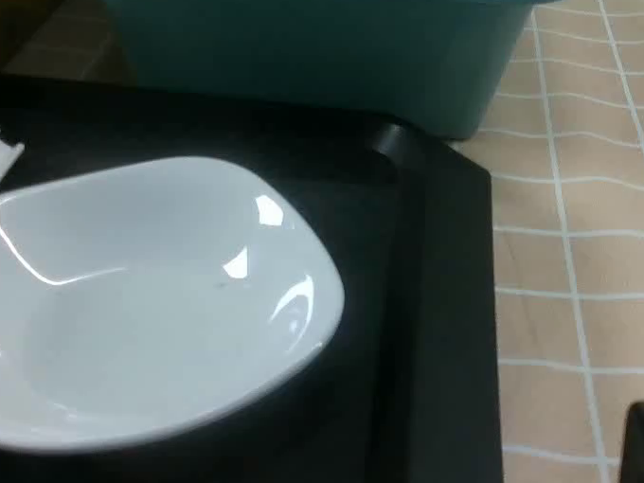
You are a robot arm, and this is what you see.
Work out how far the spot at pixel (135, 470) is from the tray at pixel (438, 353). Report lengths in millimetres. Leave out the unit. 98
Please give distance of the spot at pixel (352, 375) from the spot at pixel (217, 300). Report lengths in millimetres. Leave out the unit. 57
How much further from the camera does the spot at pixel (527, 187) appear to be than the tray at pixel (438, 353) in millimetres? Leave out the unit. 128
